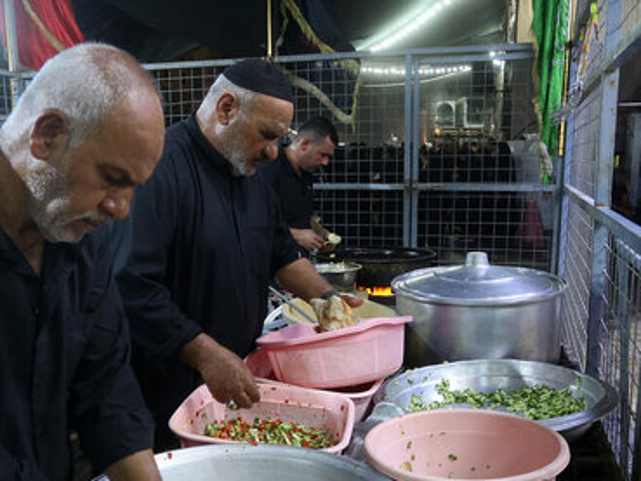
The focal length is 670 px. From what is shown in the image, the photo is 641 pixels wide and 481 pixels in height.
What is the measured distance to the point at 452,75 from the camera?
7.11 metres

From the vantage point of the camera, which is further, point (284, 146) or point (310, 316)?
point (284, 146)

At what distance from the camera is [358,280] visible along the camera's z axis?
15.3 feet

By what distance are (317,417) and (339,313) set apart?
52 centimetres

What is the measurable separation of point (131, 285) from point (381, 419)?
970mm

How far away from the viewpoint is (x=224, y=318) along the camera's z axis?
2.60 metres

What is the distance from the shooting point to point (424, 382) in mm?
2336

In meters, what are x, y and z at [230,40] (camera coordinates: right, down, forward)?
(-1.27, -2.77, 9.52)

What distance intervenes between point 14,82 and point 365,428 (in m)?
6.31

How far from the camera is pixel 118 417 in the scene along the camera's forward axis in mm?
1542

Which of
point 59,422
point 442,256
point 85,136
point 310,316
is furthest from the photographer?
point 442,256

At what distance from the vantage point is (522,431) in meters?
1.74

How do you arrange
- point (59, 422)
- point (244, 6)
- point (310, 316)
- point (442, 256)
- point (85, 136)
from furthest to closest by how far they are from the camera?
point (244, 6) > point (442, 256) > point (310, 316) > point (59, 422) > point (85, 136)

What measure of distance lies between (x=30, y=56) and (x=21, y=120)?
644 cm

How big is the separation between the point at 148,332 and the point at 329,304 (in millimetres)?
726

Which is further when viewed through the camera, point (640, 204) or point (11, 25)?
point (640, 204)

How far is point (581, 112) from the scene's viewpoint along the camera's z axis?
386 cm

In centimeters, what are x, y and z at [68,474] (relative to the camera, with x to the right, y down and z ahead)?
(-73, 68, 187)

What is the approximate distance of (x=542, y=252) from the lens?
5893 millimetres

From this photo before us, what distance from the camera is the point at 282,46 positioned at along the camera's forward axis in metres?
6.15

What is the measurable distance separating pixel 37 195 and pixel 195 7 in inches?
312

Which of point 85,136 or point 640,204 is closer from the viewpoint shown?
point 85,136

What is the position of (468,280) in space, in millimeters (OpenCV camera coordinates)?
(605, 169, 2742)
